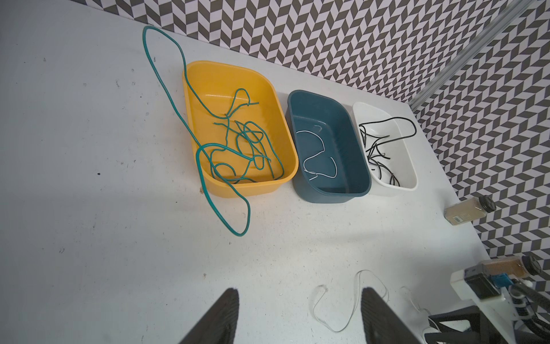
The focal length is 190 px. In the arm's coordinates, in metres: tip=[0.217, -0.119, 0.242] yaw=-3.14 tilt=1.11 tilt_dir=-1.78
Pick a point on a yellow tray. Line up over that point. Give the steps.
Yellow tray: pixel (216, 79)
Spot straight below the gripper: (229, 319)
Error right in the picture ≈ -0.104 m
Error up in the picture ≈ 0.382 m
Picture right, in the arm's axes = (cos(yaw), sin(yaw)) = (cos(-3.14), sin(-3.14)) = (-1.000, -0.002)
Picture up, in the arm's axes = (-sin(yaw), cos(yaw)) = (0.002, -1.000)
Move = error right * picture right + error up * picture up = -0.104 * (-1.000, -0.002) + 0.382 * (0.002, -1.000) = (0.105, -0.382) m
New position = tip + move = (0.217, -0.119) + (0.105, -0.382) = (0.322, -0.501) m
Length of the move = sqrt(0.105^2 + (-0.382)^2) = 0.396 m
Lined up already (within 0.02 m)? 0.396 >= 0.02, so no
